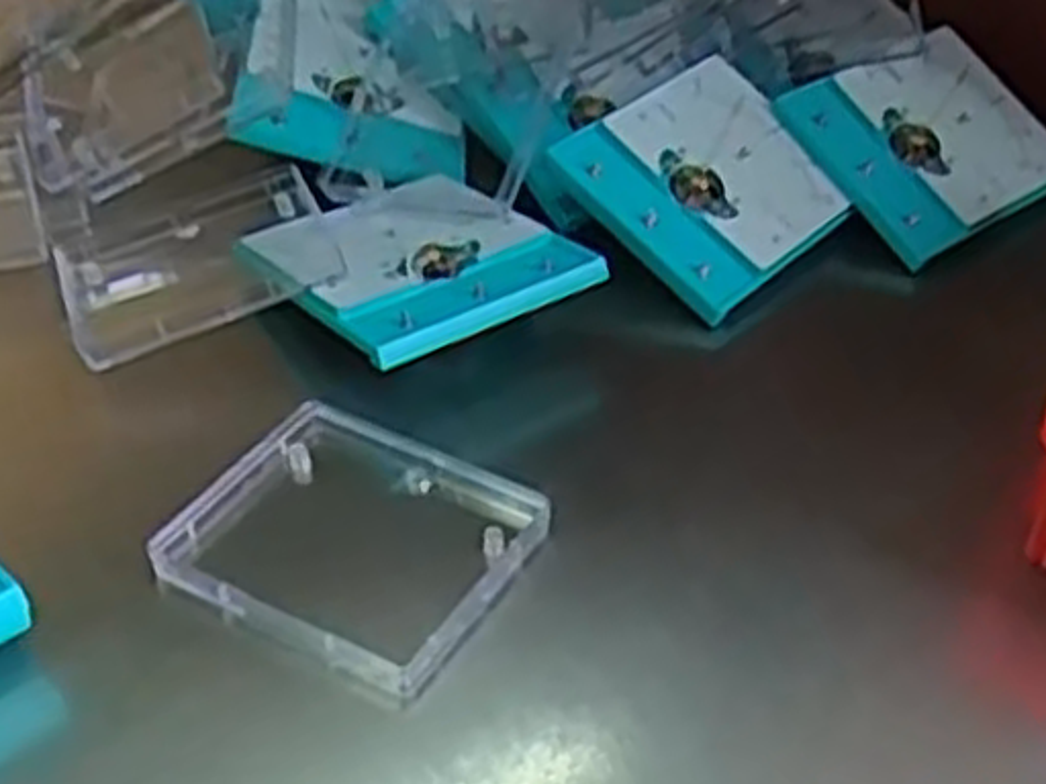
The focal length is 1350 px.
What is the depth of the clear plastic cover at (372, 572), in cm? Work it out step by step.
Endpoints: (146, 549), (550, 508)
Actual size ~ 13.2 cm
Size in the image = sqrt((550 - 146)**2 + (549 - 508)**2) = 406 px
Depth = focal length * actual size / size in the image = 1350 * 13.2 / 406 = 43.9 cm
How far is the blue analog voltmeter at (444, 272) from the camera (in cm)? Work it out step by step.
Endpoints: (237, 244), (607, 277)
Actual size ~ 14.0 cm
Size in the image = sqrt((607 - 237)**2 + (277 - 244)**2) = 371 px
Depth = focal length * actual size / size in the image = 1350 * 14.0 / 371 = 50.9 cm
